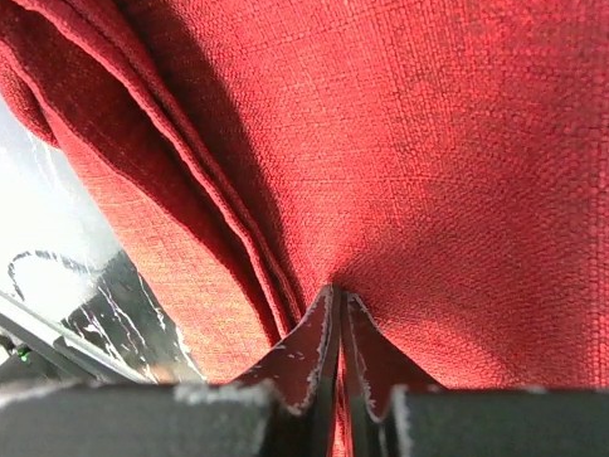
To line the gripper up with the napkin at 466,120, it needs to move 0.026 meters right.
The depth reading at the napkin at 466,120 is 0.097 meters.
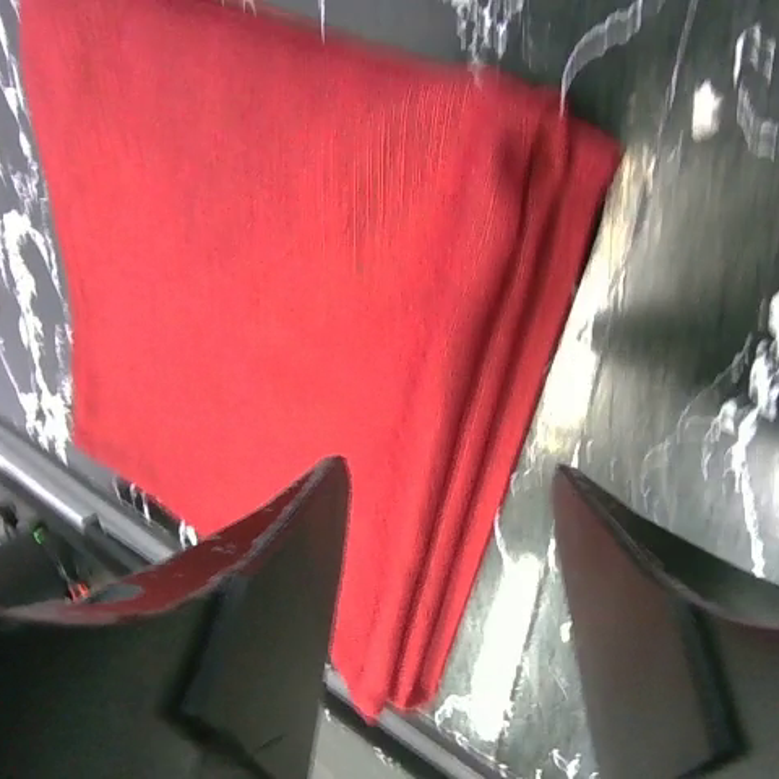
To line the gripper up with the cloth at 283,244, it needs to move 0.058 meters left.
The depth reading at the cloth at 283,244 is 0.229 meters.
